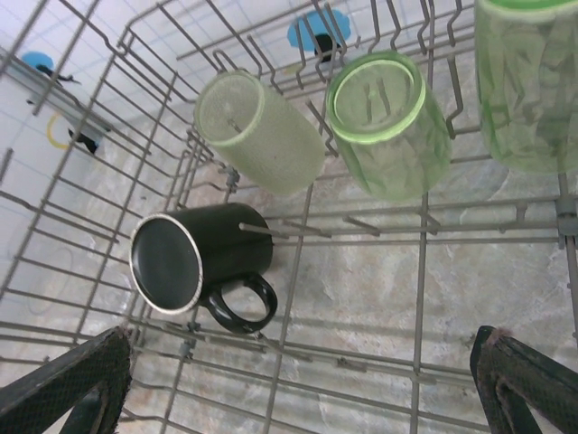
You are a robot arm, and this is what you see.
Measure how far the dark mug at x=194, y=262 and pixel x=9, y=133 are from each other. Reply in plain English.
About 64.2 cm apart.
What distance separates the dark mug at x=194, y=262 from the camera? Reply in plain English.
Estimated at 25.9 cm.
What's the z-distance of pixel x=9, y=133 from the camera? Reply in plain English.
Looks like 66.1 cm.
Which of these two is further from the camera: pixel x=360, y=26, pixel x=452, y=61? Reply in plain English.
Pixel x=360, y=26 is the more distant one.
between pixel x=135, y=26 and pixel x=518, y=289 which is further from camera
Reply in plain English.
Looks like pixel x=135, y=26.
